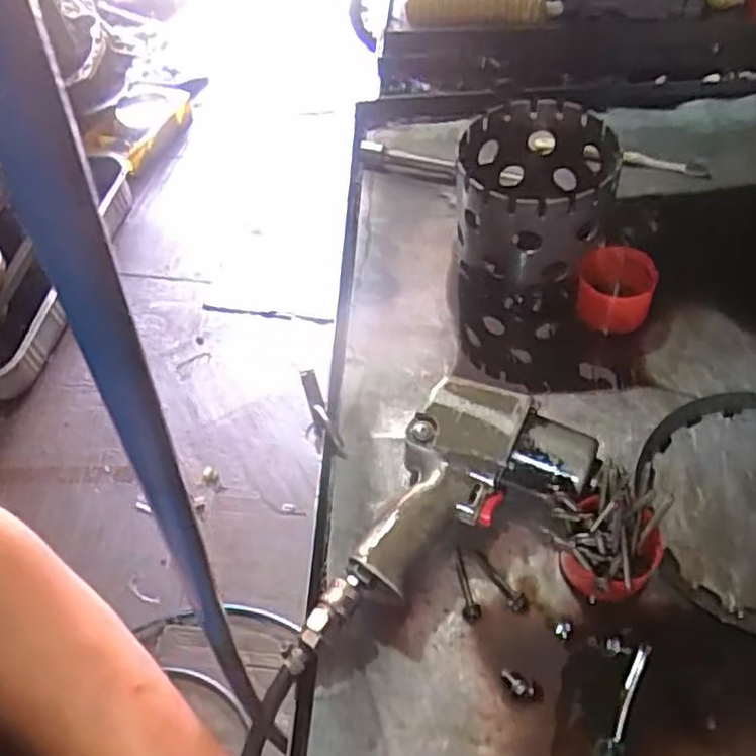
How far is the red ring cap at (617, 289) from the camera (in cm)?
67.5
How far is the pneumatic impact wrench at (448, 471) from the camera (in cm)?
52.8
